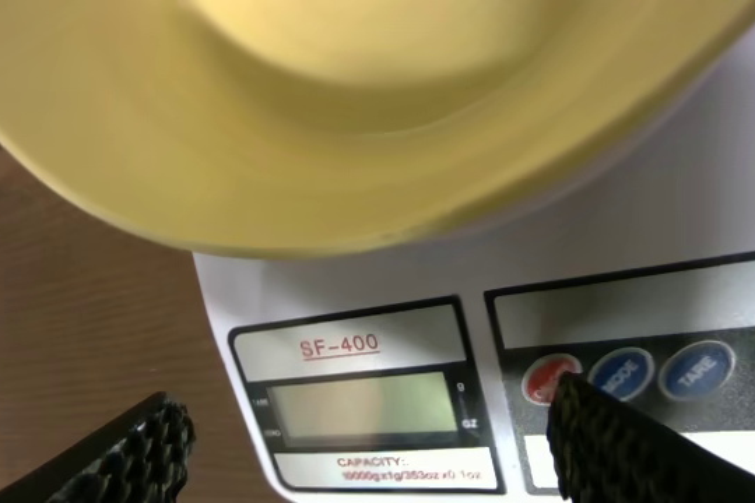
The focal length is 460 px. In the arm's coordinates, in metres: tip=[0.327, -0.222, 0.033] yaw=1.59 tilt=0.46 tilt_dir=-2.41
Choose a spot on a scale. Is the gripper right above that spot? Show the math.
Scale: at (333, 285)
Going straight down, the gripper lands at: (391, 374)
Error right in the image ≈ -0.016 m
Error up in the image ≈ 0.023 m
Image right, in the arm's axes = (cos(yaw), sin(yaw)) = (cos(1.59), sin(1.59)) = (-0.019, 1.000)
Image up, in the arm's axes = (-sin(yaw), cos(yaw)) = (-1.000, -0.019)
Move = error right × image right + error up × image up = -0.016 × (-0.019, 1.000) + 0.023 × (-1.000, -0.019) = (-0.023, -0.016) m
Goal = tip + move = (0.327, -0.222) + (-0.023, -0.016) = (0.304, -0.238) m
Length of the move = √((-0.023)² + (-0.016)²) = 0.028 m
Lined up (within 0.02 m)? 0.028 ≥ 0.02, so no
